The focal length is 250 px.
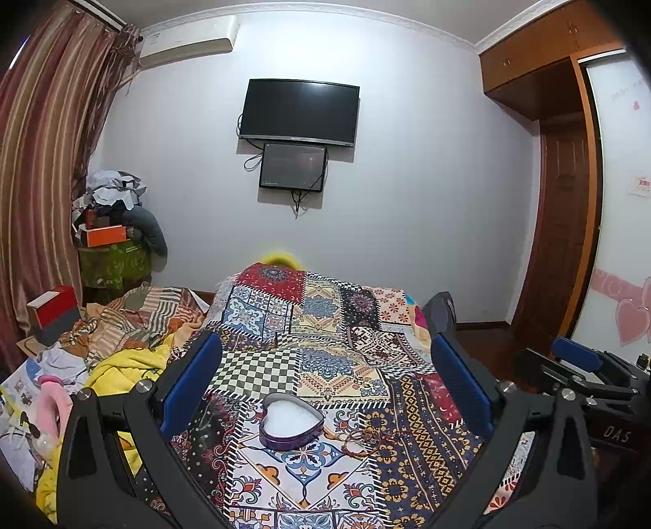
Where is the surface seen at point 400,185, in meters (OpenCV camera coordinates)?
(0.498, -0.518, 1.575)

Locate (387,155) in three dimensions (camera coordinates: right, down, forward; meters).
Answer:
(0.402, -0.711, 1.518)

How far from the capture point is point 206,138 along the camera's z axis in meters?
1.41

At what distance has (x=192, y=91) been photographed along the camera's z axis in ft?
4.25

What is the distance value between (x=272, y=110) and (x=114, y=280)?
1461mm

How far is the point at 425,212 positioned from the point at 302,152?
36.42 inches

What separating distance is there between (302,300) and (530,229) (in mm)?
2147

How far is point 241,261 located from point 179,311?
0.73 m

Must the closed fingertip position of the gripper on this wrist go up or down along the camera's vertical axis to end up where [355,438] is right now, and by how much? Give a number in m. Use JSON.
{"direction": "down", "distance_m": 0.251}

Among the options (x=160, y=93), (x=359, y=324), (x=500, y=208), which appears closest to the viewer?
(x=359, y=324)

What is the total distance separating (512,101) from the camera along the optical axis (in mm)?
1318

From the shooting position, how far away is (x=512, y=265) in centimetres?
179.3

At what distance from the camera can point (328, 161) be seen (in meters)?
1.51

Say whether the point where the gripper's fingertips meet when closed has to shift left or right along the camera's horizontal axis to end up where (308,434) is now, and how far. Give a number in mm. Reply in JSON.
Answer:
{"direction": "left", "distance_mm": 27}

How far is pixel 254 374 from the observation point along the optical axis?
41.9 cm

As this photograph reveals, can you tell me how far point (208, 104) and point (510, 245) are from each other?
8.588ft

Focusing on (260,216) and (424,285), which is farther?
(424,285)

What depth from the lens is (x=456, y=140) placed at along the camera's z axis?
4.933ft

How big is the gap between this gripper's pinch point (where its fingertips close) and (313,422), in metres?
0.29

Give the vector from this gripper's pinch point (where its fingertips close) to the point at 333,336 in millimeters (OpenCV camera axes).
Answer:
(23, 198, 633)

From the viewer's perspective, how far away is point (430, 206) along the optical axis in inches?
63.88

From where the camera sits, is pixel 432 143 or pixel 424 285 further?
pixel 424 285

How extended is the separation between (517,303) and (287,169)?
2268mm

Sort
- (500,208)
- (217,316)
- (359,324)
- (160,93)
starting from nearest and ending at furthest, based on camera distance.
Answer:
(217,316) < (359,324) < (160,93) < (500,208)

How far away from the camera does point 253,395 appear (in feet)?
1.25

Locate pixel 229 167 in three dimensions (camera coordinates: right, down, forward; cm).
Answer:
(-63.7, -62.6, 147.6)
